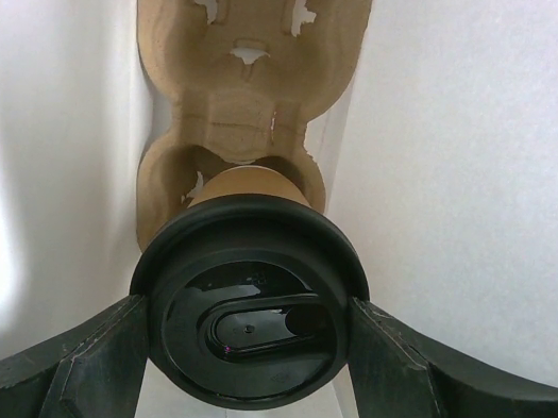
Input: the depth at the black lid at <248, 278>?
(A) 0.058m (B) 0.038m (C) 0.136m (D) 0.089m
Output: (C)
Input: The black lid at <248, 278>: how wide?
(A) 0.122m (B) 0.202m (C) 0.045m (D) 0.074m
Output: (D)
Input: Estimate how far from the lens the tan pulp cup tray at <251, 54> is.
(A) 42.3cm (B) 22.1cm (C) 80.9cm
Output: (B)
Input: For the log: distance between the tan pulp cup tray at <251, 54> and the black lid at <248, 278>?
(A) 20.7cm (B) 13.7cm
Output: (B)
